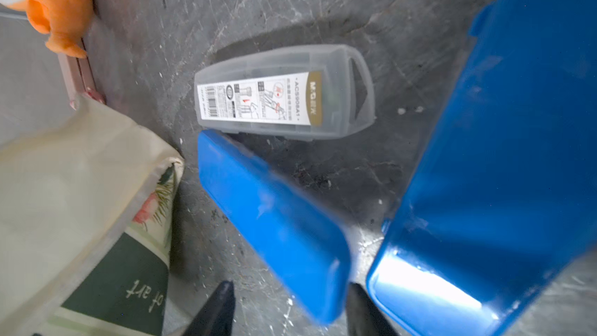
Query: My fingers vs the blue insert at column 528, row 176: how far apart, left to right in centimetres? A rough figure will do.
Result: It comes to 8 centimetres to the right.
Query: Depth reading at the blue insert at column 528, row 176 in centimetres? A rough figure will do.
Result: About 8 centimetres.
